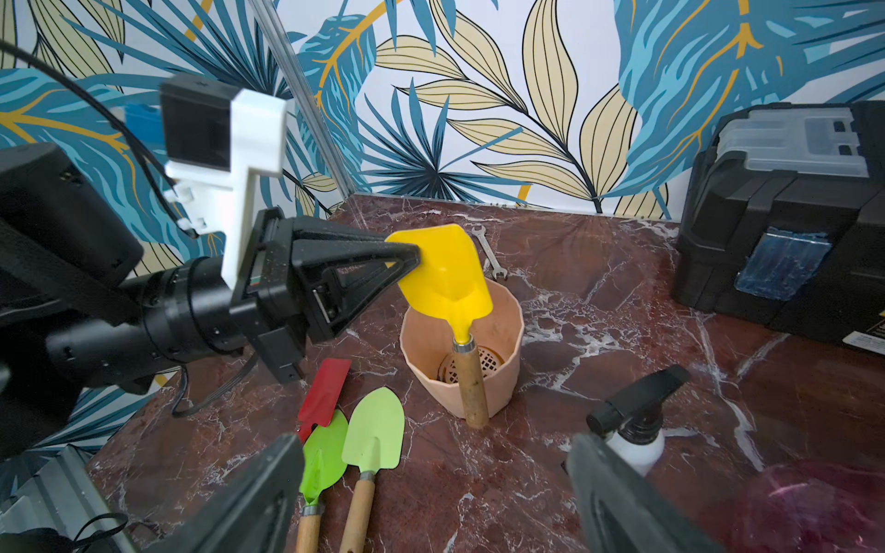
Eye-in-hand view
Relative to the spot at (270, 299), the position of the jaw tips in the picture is lower.
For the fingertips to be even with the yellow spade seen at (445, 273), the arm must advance 0.141 m.
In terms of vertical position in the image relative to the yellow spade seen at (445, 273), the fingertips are further down.
